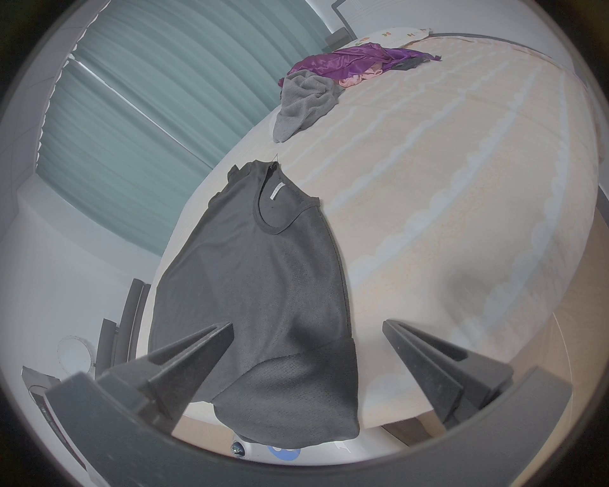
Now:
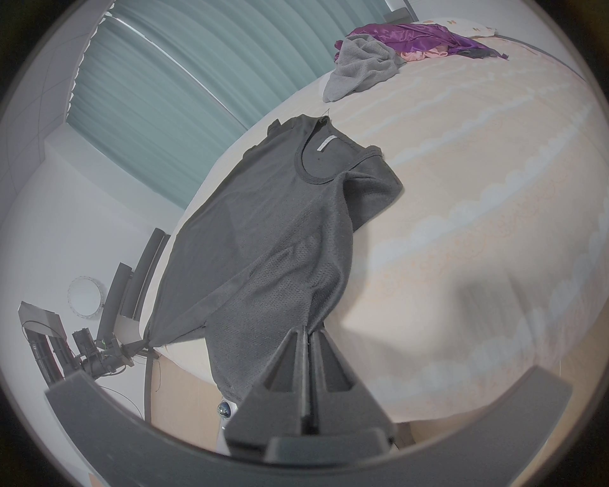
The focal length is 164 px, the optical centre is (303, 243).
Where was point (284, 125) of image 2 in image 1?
[241, 171]
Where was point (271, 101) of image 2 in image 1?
[230, 138]
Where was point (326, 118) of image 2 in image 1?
[276, 163]
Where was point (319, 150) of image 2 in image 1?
[271, 198]
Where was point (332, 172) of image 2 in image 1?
[283, 221]
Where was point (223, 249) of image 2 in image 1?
[203, 302]
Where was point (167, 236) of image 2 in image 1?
[147, 286]
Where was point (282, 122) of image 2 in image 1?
[239, 167]
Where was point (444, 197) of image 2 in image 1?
[372, 236]
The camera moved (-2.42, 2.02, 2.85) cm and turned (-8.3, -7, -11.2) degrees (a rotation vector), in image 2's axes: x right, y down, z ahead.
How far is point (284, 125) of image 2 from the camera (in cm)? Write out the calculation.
In image 1: (241, 171)
Lens distortion: too large to triangulate
Depth by eye ≈ 34.8 cm
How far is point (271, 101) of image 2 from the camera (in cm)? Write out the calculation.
In image 1: (230, 138)
Lens distortion: too large to triangulate
Depth by eye ≈ 118.6 cm
